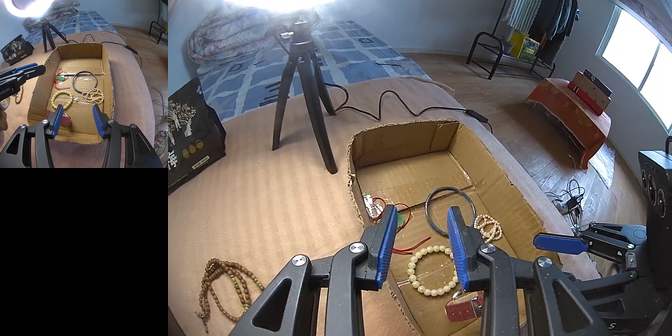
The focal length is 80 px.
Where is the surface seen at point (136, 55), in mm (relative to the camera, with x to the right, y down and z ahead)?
(588, -316, 707)

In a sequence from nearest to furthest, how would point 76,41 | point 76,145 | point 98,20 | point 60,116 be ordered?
point 60,116 < point 76,145 < point 76,41 < point 98,20

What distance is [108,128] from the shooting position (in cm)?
7.0

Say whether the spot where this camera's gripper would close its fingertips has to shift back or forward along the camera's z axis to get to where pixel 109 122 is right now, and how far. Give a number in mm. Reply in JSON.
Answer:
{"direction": "back", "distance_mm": 53}

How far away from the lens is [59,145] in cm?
15.4

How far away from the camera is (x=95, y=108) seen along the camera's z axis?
10.6cm

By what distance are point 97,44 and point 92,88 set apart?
0.14 metres

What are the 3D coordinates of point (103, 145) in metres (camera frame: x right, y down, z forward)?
(0.049, 0.145, 0.144)

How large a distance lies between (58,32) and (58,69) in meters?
0.19

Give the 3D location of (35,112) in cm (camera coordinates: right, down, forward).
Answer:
(-11.9, 7.0, 16.1)

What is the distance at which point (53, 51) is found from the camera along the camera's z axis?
0.24 metres

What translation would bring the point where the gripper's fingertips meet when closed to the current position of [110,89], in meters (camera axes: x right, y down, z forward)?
(0.062, -0.028, 0.026)

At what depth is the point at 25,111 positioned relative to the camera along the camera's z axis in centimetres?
20.9

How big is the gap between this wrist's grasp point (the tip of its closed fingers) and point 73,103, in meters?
0.08

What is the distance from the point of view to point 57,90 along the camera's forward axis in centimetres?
22.9

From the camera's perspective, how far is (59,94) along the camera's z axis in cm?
22.1

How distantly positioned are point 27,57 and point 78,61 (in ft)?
1.19

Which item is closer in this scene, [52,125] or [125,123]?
[52,125]

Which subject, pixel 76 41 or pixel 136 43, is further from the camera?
pixel 136 43

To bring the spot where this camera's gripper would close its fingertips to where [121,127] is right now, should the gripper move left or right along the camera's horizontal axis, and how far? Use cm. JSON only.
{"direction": "right", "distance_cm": 4.8}

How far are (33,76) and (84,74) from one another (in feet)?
0.50

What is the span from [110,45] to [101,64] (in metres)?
0.14

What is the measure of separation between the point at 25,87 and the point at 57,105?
18.2cm

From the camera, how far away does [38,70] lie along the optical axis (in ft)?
0.40

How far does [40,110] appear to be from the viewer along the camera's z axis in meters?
0.18

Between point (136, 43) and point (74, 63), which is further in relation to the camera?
point (136, 43)

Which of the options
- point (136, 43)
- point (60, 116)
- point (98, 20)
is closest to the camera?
point (60, 116)
